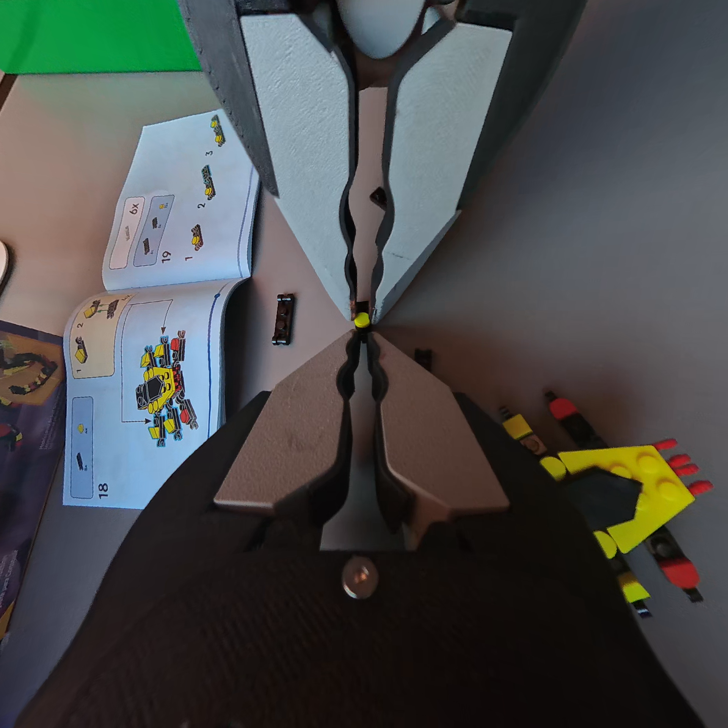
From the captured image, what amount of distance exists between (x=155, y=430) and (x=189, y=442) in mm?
21

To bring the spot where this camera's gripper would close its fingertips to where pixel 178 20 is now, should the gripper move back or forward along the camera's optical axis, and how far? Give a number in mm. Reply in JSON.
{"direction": "forward", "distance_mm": 44}

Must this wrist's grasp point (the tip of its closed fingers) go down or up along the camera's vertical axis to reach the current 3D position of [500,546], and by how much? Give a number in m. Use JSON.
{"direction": "down", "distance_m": 0.049}

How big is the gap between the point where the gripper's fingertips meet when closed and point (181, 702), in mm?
130

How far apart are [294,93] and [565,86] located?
0.565ft

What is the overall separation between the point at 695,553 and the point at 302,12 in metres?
0.209

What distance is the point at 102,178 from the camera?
0.226m

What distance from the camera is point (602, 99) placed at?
15.9 cm

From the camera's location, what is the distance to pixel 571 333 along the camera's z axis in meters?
0.137

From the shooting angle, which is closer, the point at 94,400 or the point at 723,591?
the point at 723,591

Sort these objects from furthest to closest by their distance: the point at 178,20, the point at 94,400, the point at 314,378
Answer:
the point at 178,20 > the point at 94,400 > the point at 314,378

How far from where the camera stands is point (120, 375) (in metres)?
0.163

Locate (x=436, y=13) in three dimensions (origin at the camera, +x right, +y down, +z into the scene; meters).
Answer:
(0.018, -0.089, 0.078)

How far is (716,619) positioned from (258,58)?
0.224 m

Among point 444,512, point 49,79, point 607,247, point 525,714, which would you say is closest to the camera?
point 525,714

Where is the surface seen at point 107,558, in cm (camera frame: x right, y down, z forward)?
(-13.2, 10.0, 15.7)

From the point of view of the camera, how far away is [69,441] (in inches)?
6.71

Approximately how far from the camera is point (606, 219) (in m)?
0.145

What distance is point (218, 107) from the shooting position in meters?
0.218

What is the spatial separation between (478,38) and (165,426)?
18.6cm

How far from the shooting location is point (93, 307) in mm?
177

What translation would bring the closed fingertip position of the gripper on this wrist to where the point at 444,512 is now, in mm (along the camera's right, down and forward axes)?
(17, 46, -89)

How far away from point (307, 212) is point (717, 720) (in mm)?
216

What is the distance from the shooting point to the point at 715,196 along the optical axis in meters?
0.137

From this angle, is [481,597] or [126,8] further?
[126,8]

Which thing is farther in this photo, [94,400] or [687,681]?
[94,400]

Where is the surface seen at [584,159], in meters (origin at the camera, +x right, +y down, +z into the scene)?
(0.111, -0.103, 0.154)
